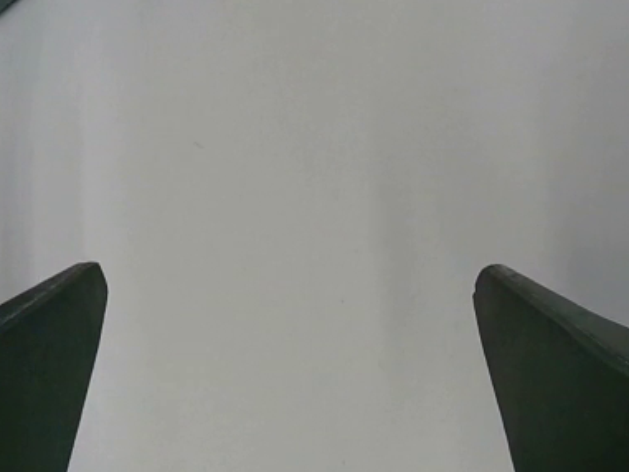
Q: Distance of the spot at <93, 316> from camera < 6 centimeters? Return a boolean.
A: false
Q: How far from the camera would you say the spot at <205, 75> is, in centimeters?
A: 45.8 centimeters
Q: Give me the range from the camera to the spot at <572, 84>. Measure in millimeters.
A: 287 millimeters
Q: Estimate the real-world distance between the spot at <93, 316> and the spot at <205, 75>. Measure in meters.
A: 0.343 meters
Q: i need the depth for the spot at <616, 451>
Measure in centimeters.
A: 8.7 centimeters
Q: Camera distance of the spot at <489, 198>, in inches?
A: 12.2 inches
